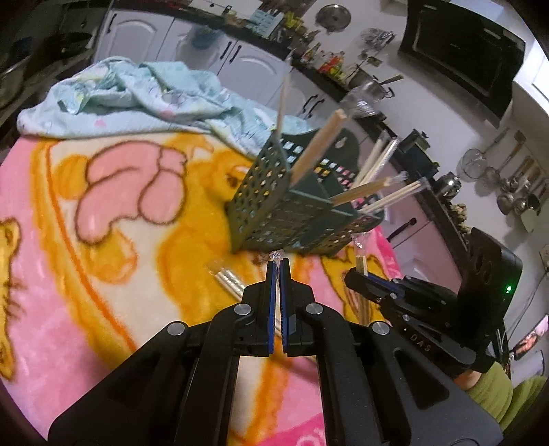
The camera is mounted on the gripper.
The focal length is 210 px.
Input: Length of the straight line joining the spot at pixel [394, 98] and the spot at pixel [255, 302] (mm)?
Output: The distance is about 1574 millimeters.
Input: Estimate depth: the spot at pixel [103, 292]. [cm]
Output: The camera is 12.8 centimeters from the spot at pixel [103, 292].
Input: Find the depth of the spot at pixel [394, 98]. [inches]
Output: About 43.7 inches.
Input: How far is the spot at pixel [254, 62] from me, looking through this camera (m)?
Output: Roughly 1.036 meters.
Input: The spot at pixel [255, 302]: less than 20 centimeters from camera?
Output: yep
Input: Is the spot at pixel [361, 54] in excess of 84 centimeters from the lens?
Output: yep
